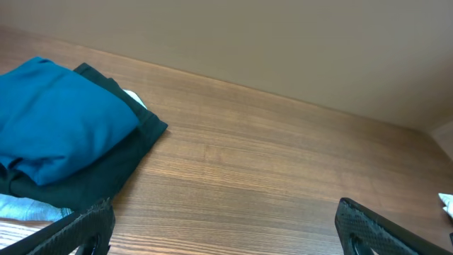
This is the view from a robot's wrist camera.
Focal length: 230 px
[INFO] gap fingertips the deep-blue garment at (66, 120): 34.8 centimeters
[INFO] forward TCP travel left to the blue cloth at (21, 209): 17.0 centimeters
[INFO] the blue cloth at (21, 209) L-R distance from jaws: 29.5 centimeters left
[INFO] gripper-frame up/down to the blue cloth at (21, 209): 17.6 centimeters down
